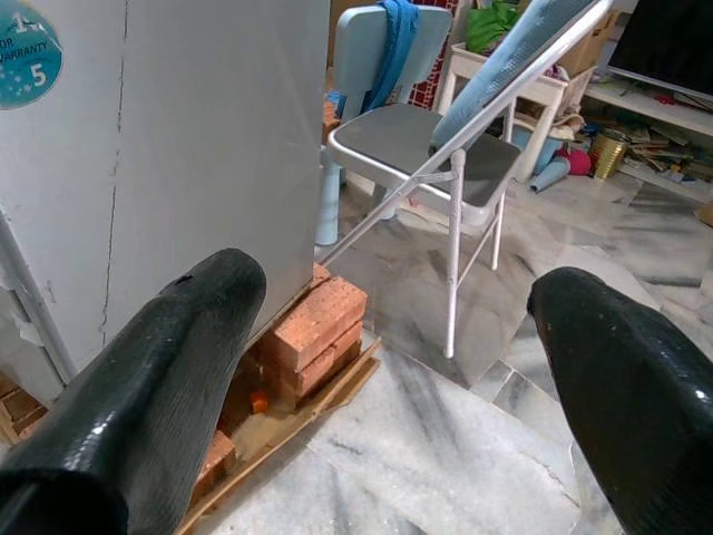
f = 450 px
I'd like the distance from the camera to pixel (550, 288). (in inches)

3.9 inches

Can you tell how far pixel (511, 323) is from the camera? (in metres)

1.165 metres

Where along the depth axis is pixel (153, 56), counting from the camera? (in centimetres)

38.6 centimetres

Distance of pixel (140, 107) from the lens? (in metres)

0.395 metres

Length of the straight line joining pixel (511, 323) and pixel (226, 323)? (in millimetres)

1172 millimetres

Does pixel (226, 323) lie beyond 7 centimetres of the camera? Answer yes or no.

yes

